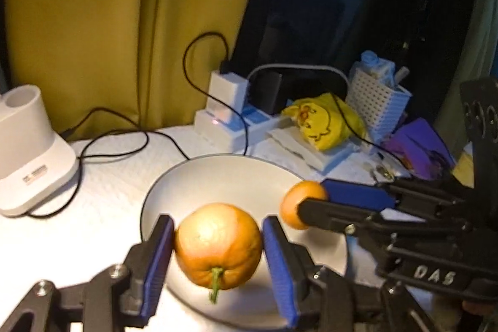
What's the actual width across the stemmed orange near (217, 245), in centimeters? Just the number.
3.9

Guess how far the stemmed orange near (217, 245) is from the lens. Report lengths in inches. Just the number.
4.0

